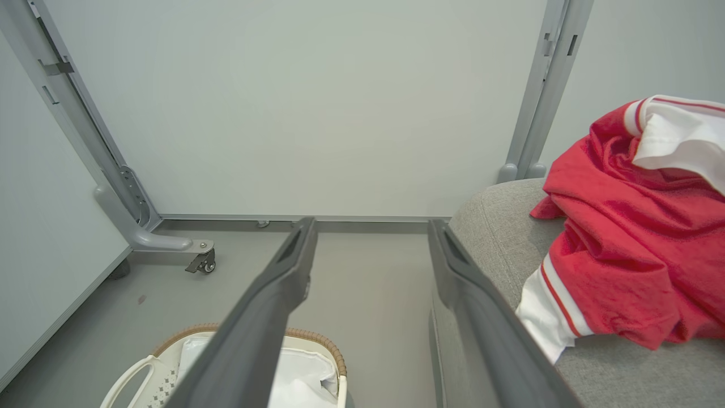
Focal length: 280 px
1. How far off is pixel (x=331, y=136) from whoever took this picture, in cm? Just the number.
63.7
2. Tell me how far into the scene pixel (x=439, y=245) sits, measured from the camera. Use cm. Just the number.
9.3
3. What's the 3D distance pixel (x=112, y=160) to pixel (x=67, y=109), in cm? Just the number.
15.1
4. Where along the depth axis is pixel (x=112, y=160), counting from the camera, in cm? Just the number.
68.5
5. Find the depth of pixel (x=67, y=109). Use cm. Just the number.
56.9
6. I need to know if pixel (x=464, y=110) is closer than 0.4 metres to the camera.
Nope
